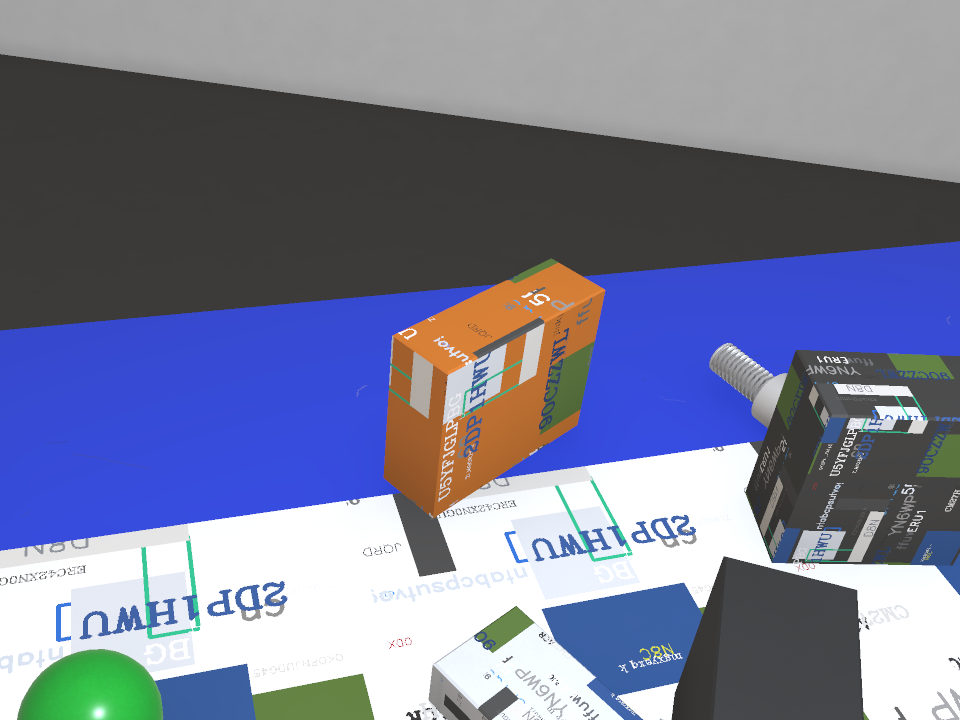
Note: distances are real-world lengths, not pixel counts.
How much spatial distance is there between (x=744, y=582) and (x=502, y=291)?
0.504ft

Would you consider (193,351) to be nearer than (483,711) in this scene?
No

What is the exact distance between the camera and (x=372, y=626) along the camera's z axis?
36.2 centimetres

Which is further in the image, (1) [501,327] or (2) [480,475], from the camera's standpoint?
(2) [480,475]

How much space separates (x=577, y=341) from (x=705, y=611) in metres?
0.133

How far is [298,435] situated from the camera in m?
0.437

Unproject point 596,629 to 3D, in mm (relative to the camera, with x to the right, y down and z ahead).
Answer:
(42, 96, 371)

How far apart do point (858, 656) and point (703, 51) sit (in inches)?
96.42

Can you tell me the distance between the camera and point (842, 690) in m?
0.275

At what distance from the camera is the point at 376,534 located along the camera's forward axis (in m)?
0.396

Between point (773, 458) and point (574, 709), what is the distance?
13.9cm

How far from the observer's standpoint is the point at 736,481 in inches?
17.33

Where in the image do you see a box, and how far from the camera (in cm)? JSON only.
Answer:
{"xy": [488, 383], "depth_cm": 38.4}

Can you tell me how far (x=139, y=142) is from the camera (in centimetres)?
241.4

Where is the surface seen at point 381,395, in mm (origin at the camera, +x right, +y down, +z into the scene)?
(-44, 16, 463)

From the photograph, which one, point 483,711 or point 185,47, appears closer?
point 483,711

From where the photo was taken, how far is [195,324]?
1.611 feet

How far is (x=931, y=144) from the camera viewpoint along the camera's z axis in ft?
8.630
